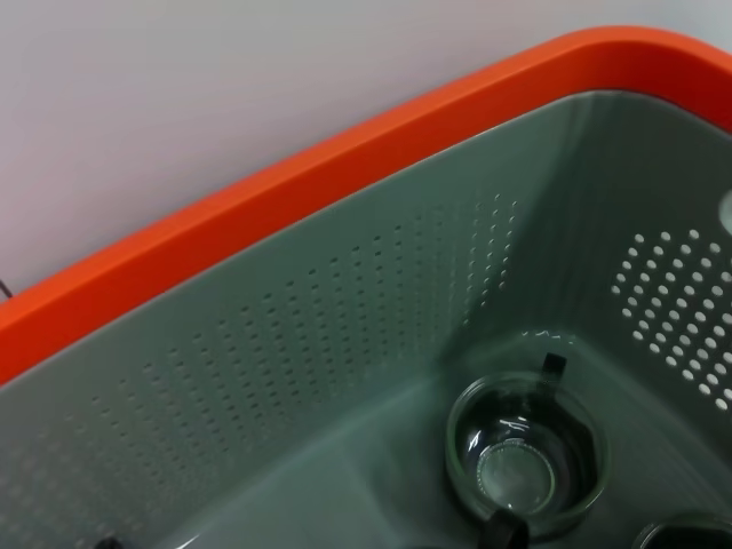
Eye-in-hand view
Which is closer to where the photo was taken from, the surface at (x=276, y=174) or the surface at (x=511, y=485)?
surface at (x=276, y=174)
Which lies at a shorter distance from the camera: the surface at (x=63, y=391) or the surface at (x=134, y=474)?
surface at (x=63, y=391)
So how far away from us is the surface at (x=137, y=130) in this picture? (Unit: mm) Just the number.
240
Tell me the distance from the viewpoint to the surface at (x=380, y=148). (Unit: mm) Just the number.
247
